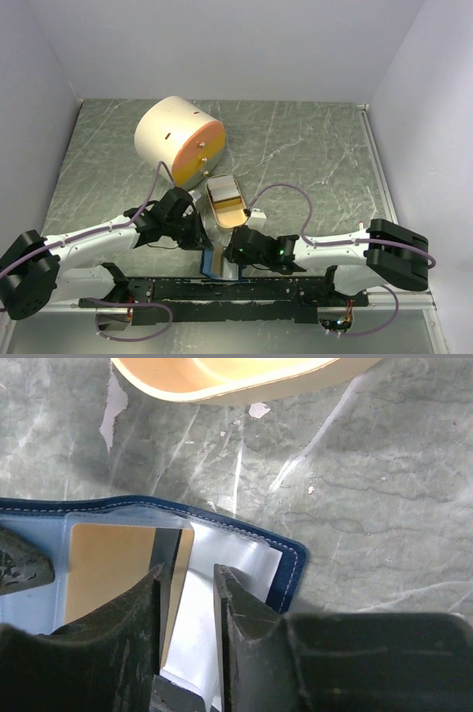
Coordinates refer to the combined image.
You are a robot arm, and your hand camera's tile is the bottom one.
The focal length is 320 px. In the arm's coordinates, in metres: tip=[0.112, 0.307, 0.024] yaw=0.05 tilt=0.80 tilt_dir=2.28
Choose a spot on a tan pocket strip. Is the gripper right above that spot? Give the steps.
Tan pocket strip: at (106, 568)
Spot straight below the gripper: (196, 570)
Offset right in the image: about -0.028 m
Offset up in the image: about 0.005 m
Image right, in the arm's axes = (cos(yaw), sin(yaw)) = (cos(0.05), sin(0.05)) = (0.999, 0.050)
Image up, in the arm's axes = (-sin(yaw), cos(yaw)) = (-0.050, 0.999)
Move = offset right * image right + offset up * image up = -0.028 * (0.999, 0.050) + 0.005 * (-0.050, 0.999) = (-0.028, 0.004) m
Goal = tip + move = (0.112, 0.307) + (-0.028, 0.004) = (0.084, 0.311) m
Distance to move = sqrt((-0.028)^2 + 0.004^2) = 0.028 m
Lined up (within 0.02 m)? 0.028 >= 0.02, so no
